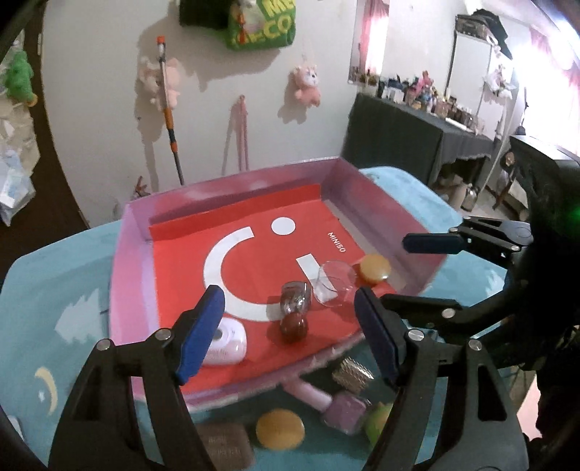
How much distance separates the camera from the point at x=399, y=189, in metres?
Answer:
0.410
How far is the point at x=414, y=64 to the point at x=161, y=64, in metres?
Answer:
1.777
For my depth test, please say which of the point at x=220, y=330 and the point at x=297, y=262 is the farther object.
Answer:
point at x=297, y=262
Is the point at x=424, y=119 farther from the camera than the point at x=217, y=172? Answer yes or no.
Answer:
No.
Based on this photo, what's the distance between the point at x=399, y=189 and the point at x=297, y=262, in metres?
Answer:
0.286
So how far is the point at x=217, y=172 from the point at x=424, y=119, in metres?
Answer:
1.207
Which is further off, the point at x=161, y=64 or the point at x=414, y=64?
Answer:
point at x=414, y=64
